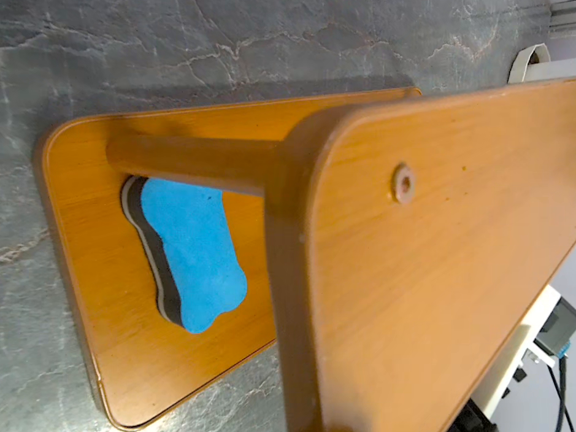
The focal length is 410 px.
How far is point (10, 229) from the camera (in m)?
0.156
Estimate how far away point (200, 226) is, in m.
0.180
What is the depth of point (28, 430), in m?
0.170
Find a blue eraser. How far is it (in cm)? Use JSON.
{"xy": [176, 214], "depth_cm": 17.1}
